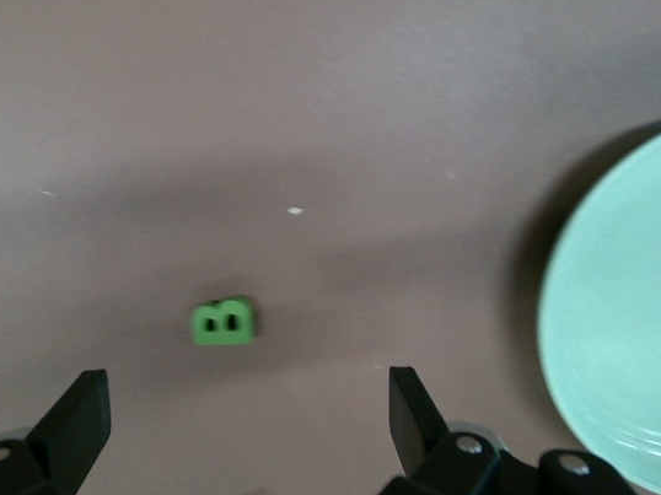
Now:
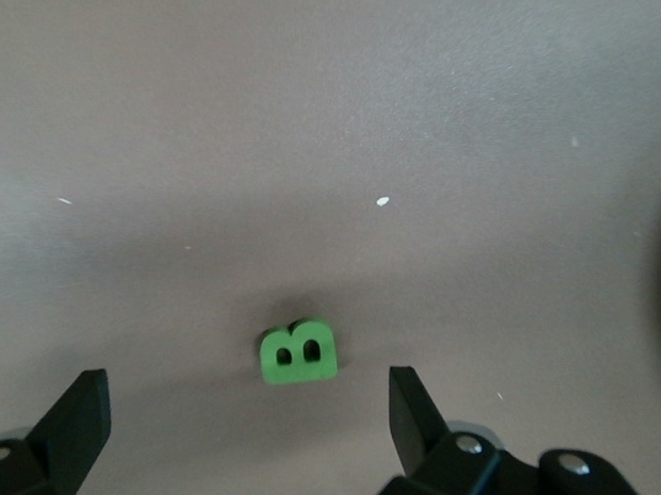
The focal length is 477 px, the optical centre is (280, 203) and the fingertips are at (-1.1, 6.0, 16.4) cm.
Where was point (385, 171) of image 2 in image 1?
[297, 188]
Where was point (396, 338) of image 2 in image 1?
[298, 316]
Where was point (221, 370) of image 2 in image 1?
[161, 330]
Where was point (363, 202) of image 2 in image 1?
[279, 211]
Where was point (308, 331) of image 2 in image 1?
[230, 307]
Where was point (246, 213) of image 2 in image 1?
[187, 212]
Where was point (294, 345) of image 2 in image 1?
[218, 316]
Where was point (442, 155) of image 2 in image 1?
[345, 179]
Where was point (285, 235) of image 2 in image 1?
[216, 232]
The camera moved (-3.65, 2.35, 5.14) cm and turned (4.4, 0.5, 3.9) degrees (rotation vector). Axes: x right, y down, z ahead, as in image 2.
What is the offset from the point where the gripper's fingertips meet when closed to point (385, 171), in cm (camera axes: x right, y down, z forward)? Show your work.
Same point in image 1: (297, 188)
Lens distortion: small
With the camera's turn undone = (297, 188) rotated by (-4.4, -0.5, -3.9) degrees = (293, 224)
Shift in x = 293 - 385 = -92 px
Pixels from centre = 293 - 280 = 13 px
Depth = (focal length * move right - pixels from centre * move ahead) / shift = (477 * (-3.65) - 13 * 5.14) / (-92) = (-1741.05 - 66.82) / (-92) = -1807.87 / (-92) = 19.7 cm
Right of the camera = (x - centre x) * depth / focal length = (385 - 280) * 19.7 / 477 = 4.3 cm
Down from the camera = (y - centre y) * depth / focal length = (171 - 203) * 19.7 / 477 = -1.3 cm
Offset = (right, down, depth) - fingertips = (4.3, -1.3, 19.7) - (-1.1, 6.0, 16.4) = (5.4, -7.3, 3.3) cm
Is that point where the fingertips would close? no
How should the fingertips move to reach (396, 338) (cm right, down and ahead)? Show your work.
Same point in image 1: (298, 316)
Lens distortion: small
With the camera's turn undone = (298, 316) rotated by (-4.4, -0.5, -3.9) degrees = (303, 354)
Shift in x = 303 - 396 = -93 px
Pixels from centre = 303 - 280 = 23 px
Depth = (focal length * move right - pixels from centre * move ahead) / shift = (477 * (-3.65) - 23 * 5.14) / (-93) = (-1741.05 - 118.22) / (-93) = -1859.27 / (-93) = 20.0 cm
Right of the camera = (x - centre x) * depth / focal length = (396 - 280) * 20.0 / 477 = 4.9 cm
Down from the camera = (y - centre y) * depth / focal length = (338 - 203) * 20.0 / 477 = 5.7 cm
Offset = (right, down, depth) - fingertips = (4.9, 5.7, 20.0) - (-1.1, 6.0, 16.4) = (6.0, -0.3, 3.6) cm
Is that point where the fingertips would close? no
